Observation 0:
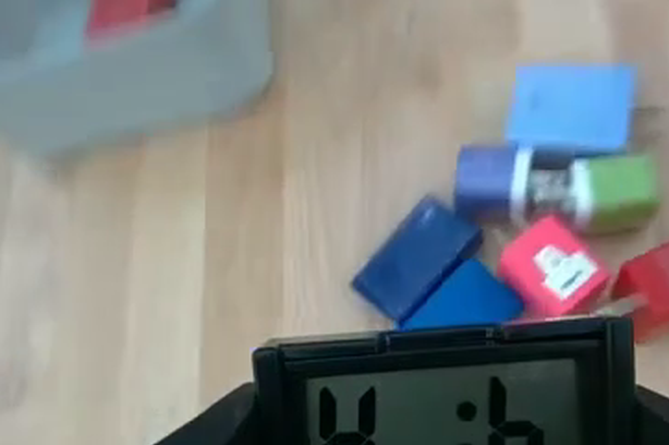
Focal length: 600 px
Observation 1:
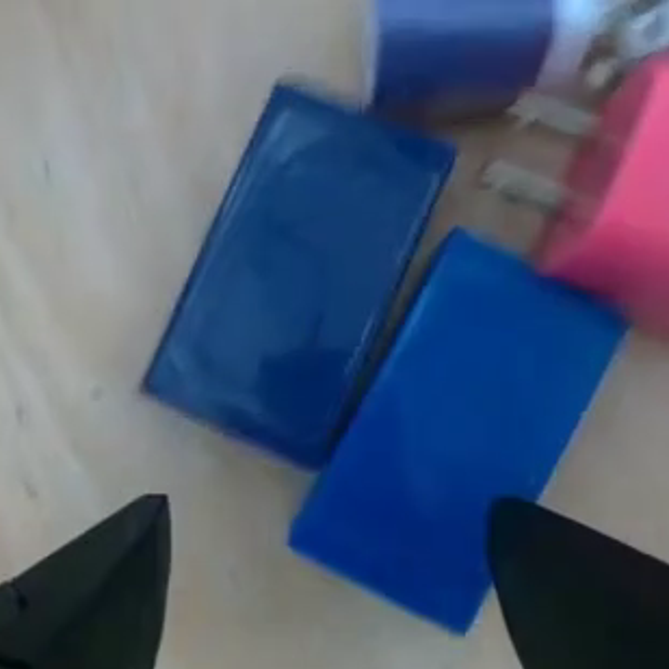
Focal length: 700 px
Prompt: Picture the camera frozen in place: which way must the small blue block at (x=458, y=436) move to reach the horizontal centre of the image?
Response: left

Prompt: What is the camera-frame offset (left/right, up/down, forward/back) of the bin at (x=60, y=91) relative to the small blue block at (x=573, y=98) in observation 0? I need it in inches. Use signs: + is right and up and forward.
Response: -10.2, +0.5, +1.0

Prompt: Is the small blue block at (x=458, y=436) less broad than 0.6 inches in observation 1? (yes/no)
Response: No.

